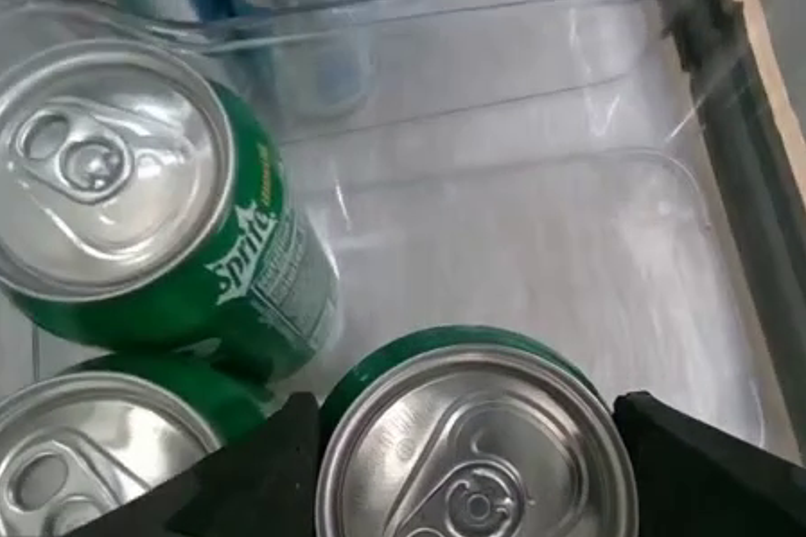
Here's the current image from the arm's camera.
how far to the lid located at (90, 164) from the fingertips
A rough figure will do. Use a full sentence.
The gap from the gripper tips to the lid located at (90, 164) is around 0.09 metres.

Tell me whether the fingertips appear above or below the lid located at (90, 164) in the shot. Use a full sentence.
The fingertips appear below the lid located at (90, 164) in the shot.

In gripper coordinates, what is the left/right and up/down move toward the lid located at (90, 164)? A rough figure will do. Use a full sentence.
In the gripper frame, pointing the fingers straight at the lid located at (90, 164) calls for a shift of 0.08 metres to the left and 0.04 metres up.

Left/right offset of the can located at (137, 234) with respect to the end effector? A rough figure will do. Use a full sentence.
The left-right offset of the can located at (137, 234) with respect to the end effector is 0.07 metres to the left.

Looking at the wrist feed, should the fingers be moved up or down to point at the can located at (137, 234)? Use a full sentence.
Pointing the TCP at the can located at (137, 234) means moving it in the image up.

